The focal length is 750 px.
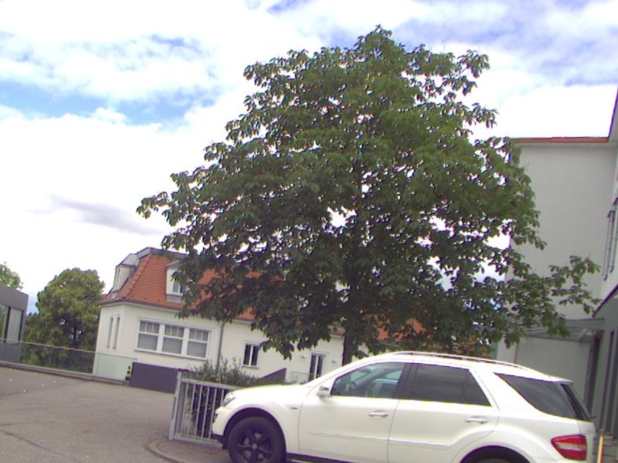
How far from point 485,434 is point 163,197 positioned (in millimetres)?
7920

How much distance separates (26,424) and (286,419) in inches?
198

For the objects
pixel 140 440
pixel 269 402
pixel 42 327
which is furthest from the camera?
pixel 42 327

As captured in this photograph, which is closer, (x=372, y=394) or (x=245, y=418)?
(x=372, y=394)

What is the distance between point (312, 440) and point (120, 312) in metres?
31.7

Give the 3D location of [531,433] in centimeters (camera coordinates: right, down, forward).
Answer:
(239, 215, 863)

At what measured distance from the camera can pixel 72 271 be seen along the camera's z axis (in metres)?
69.7

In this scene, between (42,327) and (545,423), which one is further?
(42,327)

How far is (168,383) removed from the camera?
28.0m

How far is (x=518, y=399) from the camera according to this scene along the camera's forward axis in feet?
29.0

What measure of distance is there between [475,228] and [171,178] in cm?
576

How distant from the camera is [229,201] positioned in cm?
1450

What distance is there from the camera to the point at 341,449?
9169 mm

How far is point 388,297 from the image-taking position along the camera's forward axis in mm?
13281

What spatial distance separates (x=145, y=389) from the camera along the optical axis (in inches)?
1091

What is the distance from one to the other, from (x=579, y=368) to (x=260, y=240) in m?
14.6

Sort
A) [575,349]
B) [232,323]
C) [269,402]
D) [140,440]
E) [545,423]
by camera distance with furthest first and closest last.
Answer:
1. [575,349]
2. [232,323]
3. [140,440]
4. [269,402]
5. [545,423]

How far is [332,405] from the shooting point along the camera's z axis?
368 inches

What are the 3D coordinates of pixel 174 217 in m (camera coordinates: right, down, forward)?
(-2.49, -0.26, 13.83)

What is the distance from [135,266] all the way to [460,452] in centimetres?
3432

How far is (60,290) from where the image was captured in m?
70.0

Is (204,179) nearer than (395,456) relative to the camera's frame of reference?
No

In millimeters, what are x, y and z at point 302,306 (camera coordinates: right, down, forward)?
(-129, 1197, 12582)
